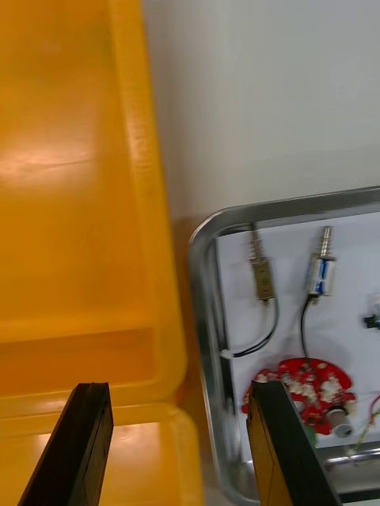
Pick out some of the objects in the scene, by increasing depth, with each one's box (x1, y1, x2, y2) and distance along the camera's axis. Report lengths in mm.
small solenoid with wires: [307, 226, 336, 303], 241 mm
small solenoid with wires: [221, 227, 279, 359], 242 mm
orange plastic bin: [0, 0, 203, 506], 247 mm
red circuit board: [241, 358, 356, 435], 252 mm
metal tray: [188, 187, 380, 506], 262 mm

